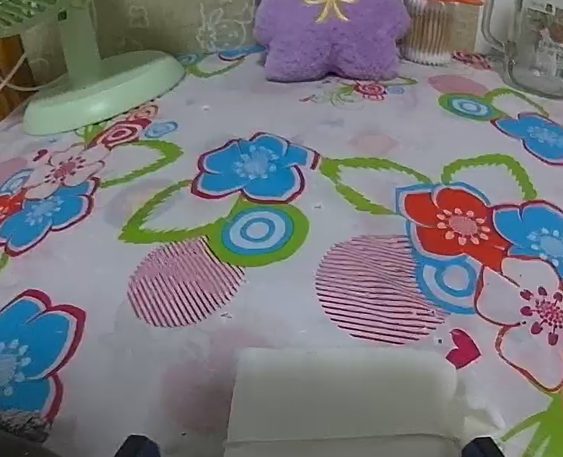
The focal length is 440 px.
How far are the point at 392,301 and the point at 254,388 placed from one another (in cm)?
7.4

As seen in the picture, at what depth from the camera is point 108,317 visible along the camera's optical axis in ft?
0.596

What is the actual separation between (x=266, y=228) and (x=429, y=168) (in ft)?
0.356

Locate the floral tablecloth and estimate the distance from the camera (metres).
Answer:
[371, 178], 0.249 metres

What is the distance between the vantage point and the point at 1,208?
0.909 feet

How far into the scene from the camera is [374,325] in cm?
16.6

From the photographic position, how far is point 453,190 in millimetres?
236

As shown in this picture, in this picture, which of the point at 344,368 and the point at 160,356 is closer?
the point at 344,368

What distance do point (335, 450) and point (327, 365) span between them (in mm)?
28

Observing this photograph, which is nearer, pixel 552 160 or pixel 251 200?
pixel 251 200

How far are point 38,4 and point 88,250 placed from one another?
21.9cm

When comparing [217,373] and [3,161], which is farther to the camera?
[3,161]

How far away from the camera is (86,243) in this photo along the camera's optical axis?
0.226m

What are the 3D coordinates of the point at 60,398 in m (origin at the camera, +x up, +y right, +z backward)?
(-0.062, -0.088, -0.150)

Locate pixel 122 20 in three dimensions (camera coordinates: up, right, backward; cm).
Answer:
(26.3, -19.3, -47.8)

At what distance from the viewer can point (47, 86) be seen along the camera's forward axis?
42.7 centimetres

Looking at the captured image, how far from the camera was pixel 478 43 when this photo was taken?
0.474 m

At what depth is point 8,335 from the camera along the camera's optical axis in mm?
179
